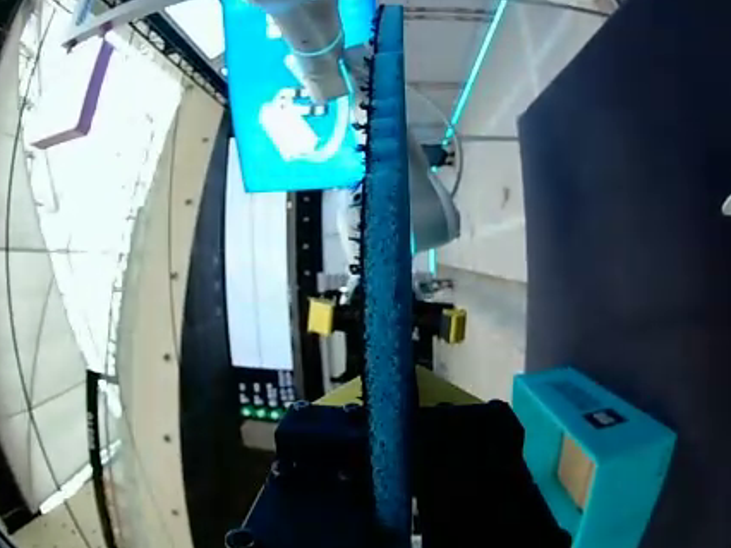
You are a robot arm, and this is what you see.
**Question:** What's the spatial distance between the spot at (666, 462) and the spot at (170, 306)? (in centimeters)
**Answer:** 561.2 cm

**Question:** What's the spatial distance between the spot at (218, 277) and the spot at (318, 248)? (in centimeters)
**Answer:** 181.8 cm

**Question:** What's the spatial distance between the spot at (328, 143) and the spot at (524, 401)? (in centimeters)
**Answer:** 125.4 cm

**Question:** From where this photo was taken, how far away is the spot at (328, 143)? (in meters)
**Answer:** 1.484 m

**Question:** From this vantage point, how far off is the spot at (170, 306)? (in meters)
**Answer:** 4.854 m

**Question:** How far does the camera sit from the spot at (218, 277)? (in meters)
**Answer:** 5.759 m

